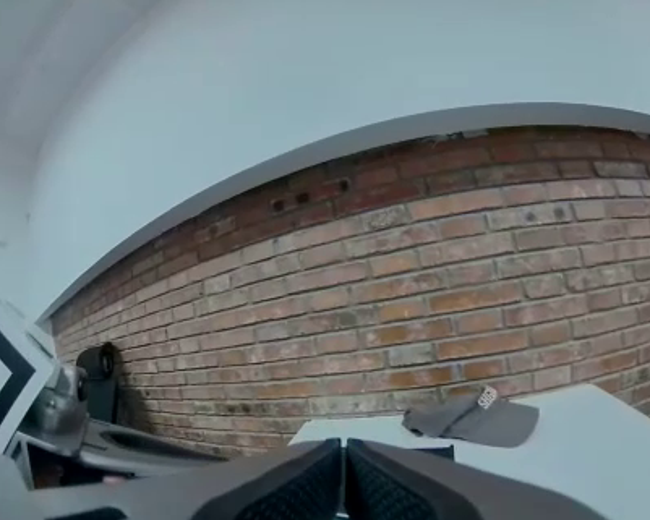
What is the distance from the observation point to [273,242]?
72.2 cm

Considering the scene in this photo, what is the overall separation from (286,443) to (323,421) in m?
0.176

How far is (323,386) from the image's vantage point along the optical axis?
61.6 cm

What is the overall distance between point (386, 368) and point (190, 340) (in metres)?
0.688

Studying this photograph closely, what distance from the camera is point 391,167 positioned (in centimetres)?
63.7

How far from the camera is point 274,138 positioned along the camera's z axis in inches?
23.39

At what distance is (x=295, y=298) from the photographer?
0.675 metres

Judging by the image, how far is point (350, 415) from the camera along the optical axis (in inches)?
22.75

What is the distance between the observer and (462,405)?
14.61 inches

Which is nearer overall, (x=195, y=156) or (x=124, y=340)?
(x=195, y=156)

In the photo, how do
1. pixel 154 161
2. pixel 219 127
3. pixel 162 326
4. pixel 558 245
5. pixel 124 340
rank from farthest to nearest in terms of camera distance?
1. pixel 124 340
2. pixel 162 326
3. pixel 154 161
4. pixel 219 127
5. pixel 558 245

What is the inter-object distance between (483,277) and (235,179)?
673 millimetres

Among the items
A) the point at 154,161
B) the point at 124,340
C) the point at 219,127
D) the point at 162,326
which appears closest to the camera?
the point at 219,127

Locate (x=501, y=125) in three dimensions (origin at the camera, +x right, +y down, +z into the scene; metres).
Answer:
(0.420, -0.356, 0.511)

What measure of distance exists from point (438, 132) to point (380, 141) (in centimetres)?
14.3

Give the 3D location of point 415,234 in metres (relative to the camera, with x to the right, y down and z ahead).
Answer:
(0.223, -0.070, 0.595)

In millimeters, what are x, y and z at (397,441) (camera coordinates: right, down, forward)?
(157, 386, 417)

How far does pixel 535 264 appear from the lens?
490 mm

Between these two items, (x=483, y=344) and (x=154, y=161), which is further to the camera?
(x=154, y=161)

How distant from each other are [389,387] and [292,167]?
629 mm

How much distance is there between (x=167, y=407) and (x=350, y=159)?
1.154 meters

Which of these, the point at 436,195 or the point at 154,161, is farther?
the point at 154,161

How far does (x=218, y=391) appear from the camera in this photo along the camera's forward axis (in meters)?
0.732
